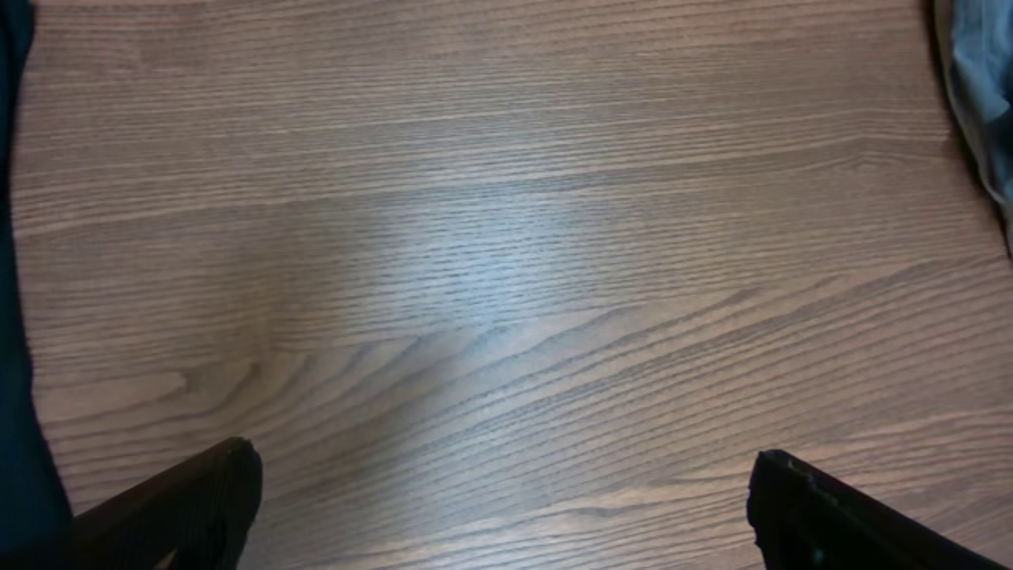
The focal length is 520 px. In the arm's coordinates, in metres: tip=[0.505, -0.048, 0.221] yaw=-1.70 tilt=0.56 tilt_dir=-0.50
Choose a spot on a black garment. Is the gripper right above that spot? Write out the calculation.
Black garment: at (34, 499)
Spot straight below the gripper: (423, 362)
Error right in the image: about -0.198 m
Error up in the image: about -0.069 m
Image right, in the arm's axes = (cos(yaw), sin(yaw)) = (cos(-1.70), sin(-1.70)) = (-0.129, -0.992)
Image up, in the arm's axes = (-sin(yaw), cos(yaw)) = (0.992, -0.129)
Move = error right * image right + error up * image up = -0.198 * (-0.129, -0.992) + (-0.069) * (0.992, -0.129) = (-0.043, 0.205) m
Target = tip + move = (0.505, -0.048) + (-0.043, 0.205) = (0.462, 0.157) m
Distance to move = sqrt((-0.043)^2 + 0.205^2) = 0.209 m
Lined up (within 0.02 m)? 0.209 >= 0.02, so no
